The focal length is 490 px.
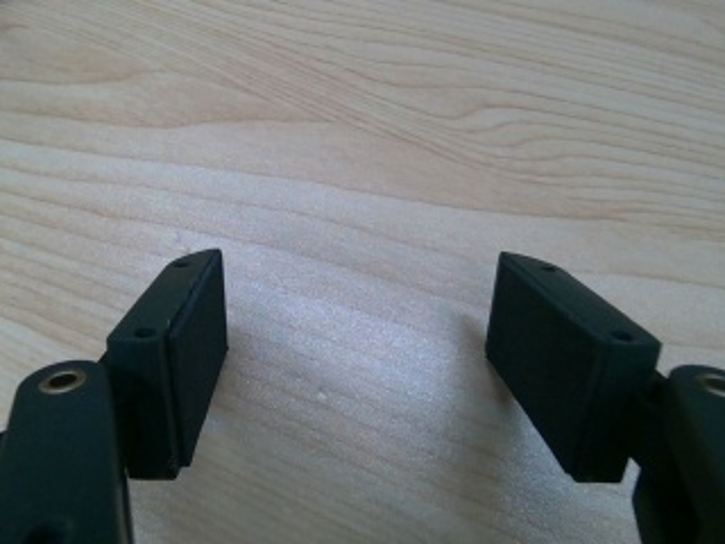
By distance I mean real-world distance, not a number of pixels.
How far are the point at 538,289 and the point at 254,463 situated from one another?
0.06m

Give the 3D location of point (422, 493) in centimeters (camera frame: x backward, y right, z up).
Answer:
(-9.5, 1.1, -4.2)

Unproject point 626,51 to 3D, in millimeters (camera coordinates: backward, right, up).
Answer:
(-166, 85, 71)

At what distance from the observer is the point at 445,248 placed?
0.12 metres

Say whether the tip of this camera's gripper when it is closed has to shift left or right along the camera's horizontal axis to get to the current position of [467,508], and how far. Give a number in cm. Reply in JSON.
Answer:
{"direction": "right", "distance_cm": 2.1}

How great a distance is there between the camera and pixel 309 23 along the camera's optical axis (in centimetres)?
16.2

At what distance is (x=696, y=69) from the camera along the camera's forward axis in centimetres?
16.4

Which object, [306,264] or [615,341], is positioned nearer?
[615,341]

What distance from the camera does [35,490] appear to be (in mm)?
46

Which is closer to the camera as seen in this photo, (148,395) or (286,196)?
(148,395)

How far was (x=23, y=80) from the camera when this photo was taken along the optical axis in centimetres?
14.0

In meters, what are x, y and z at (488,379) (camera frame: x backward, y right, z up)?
(-0.107, 0.026, -0.023)

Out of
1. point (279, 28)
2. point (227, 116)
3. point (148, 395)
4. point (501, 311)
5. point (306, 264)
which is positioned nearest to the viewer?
point (148, 395)

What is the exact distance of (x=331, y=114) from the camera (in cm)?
14.2

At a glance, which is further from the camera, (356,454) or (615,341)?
(356,454)

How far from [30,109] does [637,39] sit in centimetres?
19.2

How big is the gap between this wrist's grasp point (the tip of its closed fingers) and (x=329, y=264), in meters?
0.01

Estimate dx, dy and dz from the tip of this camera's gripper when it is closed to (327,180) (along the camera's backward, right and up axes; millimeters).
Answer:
(-17, -8, 31)

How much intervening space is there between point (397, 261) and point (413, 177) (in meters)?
0.03

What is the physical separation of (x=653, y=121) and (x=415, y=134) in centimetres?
7.0

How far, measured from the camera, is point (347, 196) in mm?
128

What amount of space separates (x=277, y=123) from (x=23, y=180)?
7.0 centimetres

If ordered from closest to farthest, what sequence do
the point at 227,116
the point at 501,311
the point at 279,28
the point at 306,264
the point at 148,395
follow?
the point at 148,395 < the point at 501,311 < the point at 306,264 < the point at 227,116 < the point at 279,28

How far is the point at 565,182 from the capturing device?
136 millimetres

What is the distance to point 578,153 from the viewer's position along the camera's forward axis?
5.58 inches

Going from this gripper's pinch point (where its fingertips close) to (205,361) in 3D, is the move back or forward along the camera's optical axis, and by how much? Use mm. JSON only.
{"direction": "back", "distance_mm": 35}

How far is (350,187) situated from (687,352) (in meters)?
0.09
